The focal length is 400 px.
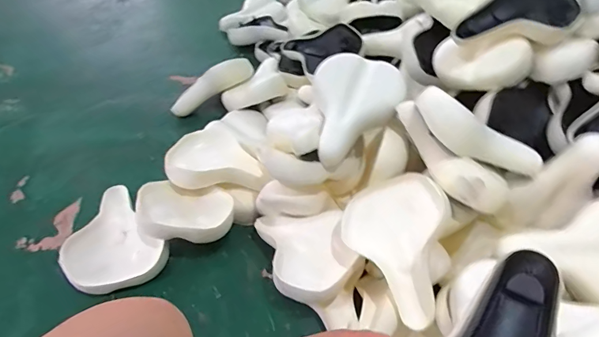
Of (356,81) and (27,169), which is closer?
(356,81)

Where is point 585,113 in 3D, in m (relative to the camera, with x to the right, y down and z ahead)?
(0.511, -0.098, 0.689)

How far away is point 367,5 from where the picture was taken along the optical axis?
1.231 metres

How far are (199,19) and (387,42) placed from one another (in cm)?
84.4

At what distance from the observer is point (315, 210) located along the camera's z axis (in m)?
0.826

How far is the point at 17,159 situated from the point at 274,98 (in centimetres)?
70.6

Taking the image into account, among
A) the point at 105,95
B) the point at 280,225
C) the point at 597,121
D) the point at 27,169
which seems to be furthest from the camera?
the point at 105,95

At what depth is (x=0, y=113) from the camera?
121.6 centimetres

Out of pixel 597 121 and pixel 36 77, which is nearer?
pixel 597 121

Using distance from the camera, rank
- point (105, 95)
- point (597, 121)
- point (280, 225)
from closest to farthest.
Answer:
point (597, 121) < point (280, 225) < point (105, 95)

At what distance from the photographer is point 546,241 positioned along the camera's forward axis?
24.49 inches

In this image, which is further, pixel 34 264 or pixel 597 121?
pixel 34 264

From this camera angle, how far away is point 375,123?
78.8 cm

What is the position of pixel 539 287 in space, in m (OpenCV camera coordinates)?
(0.185, 0.091, 0.296)

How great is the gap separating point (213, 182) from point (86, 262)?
0.954ft

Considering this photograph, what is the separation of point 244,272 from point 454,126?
519mm

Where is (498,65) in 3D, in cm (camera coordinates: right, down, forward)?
(40.3, -20.9, 79.2)

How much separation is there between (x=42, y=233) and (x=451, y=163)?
0.886 metres

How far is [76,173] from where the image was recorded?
44.15 inches

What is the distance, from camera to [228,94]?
1.177m

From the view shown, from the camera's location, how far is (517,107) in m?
0.793

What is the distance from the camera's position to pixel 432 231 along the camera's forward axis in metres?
0.630

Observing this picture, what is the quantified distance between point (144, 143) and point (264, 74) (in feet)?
1.292
